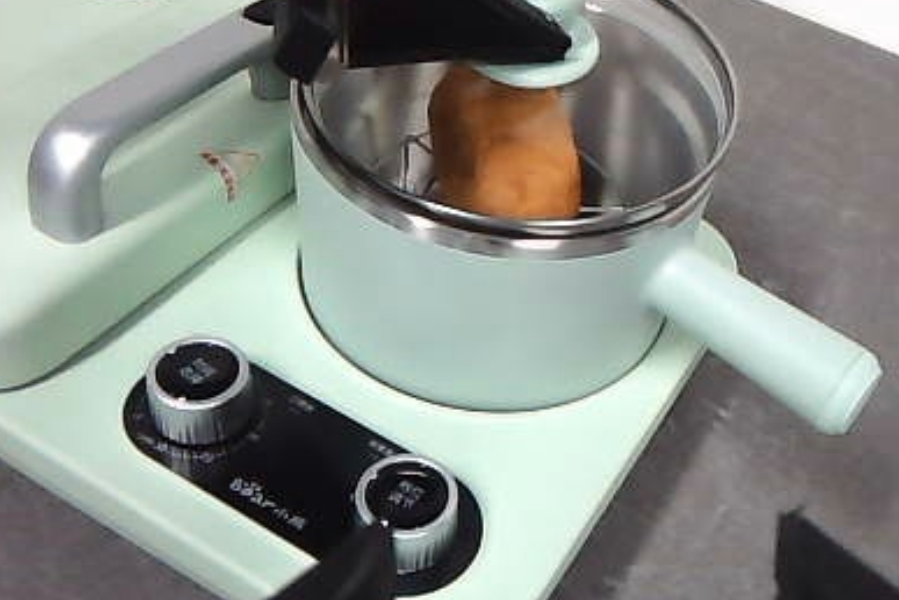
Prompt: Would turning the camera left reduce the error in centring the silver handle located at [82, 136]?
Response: Yes

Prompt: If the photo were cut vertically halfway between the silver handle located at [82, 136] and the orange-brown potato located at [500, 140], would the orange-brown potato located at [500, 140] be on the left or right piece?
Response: Right

